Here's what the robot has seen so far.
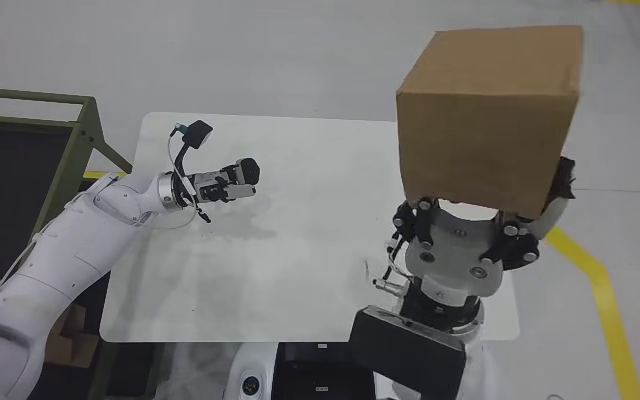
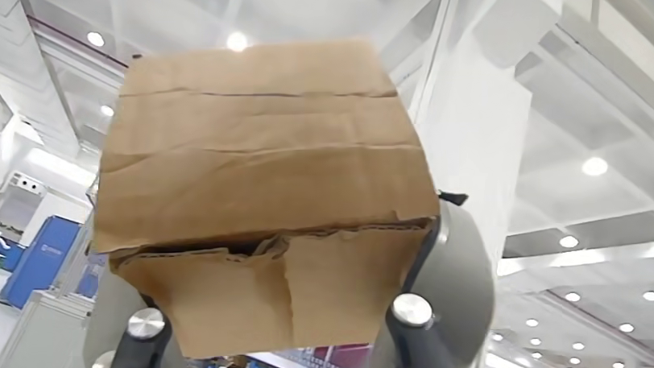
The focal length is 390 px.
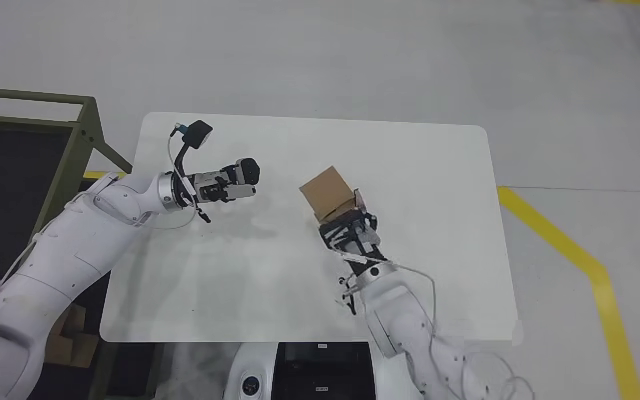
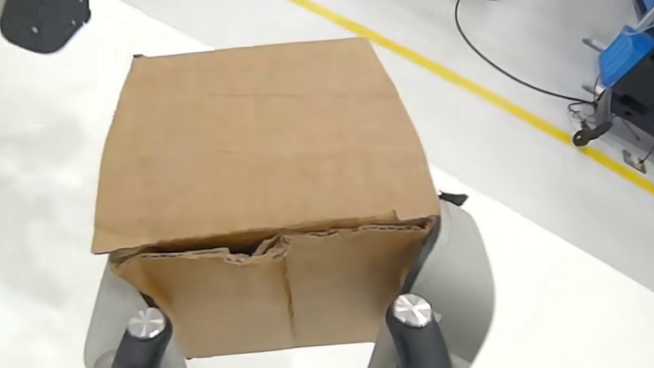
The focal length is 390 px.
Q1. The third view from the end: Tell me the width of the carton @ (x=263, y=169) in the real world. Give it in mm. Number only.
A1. 83

